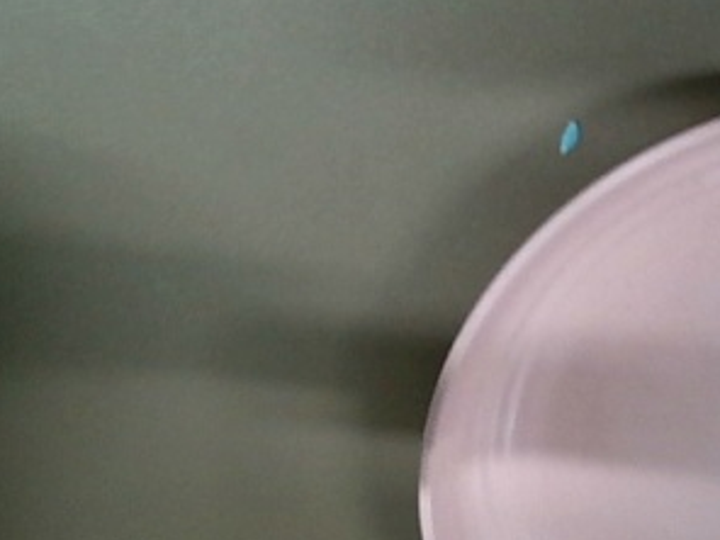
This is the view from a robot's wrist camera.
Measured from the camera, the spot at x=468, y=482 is 23.6 cm away.
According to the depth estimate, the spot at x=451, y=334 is 23.9 cm from the camera.
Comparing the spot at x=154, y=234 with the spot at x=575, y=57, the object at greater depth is the spot at x=154, y=234.
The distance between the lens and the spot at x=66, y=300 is 25.1 cm.
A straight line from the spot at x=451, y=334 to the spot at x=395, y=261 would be 2.4 cm long.
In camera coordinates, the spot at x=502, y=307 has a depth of 21.5 cm.
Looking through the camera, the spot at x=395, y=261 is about 23.3 cm away.
